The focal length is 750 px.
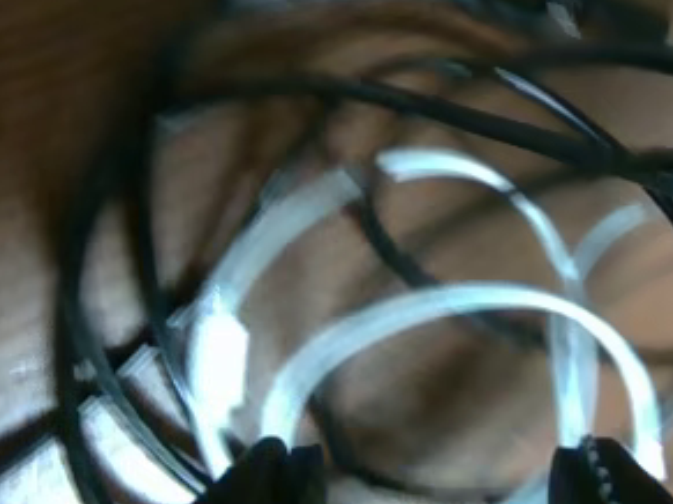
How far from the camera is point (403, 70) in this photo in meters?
0.173

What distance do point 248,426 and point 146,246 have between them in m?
0.046

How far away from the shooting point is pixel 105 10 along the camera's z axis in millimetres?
148

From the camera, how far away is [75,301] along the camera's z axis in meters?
0.154

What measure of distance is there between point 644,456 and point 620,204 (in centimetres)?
8.0

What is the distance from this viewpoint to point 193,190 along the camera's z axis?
160mm

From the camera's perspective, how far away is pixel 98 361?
15.8 centimetres

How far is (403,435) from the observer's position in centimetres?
18.8

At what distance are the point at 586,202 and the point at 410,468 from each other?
0.085 metres

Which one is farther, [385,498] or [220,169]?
[385,498]

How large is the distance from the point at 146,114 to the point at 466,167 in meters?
0.076

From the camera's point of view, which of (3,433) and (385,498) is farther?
(385,498)

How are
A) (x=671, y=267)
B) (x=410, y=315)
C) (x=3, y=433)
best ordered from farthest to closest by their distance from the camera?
(x=671, y=267), (x=410, y=315), (x=3, y=433)

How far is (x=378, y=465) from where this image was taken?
0.613 feet

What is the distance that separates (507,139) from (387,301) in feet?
0.169

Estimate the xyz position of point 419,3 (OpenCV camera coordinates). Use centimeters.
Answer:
(2.0, -5.8, 17.2)

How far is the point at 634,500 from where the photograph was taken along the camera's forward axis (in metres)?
0.073

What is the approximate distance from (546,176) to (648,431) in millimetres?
90

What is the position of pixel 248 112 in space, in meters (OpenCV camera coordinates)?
(-0.018, -0.030, 0.162)

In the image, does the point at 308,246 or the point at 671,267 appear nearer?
the point at 308,246

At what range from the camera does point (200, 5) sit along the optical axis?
0.506 ft

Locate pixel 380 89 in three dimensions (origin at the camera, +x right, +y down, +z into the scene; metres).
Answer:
(0.010, -0.038, 0.172)

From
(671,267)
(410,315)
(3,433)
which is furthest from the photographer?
(671,267)
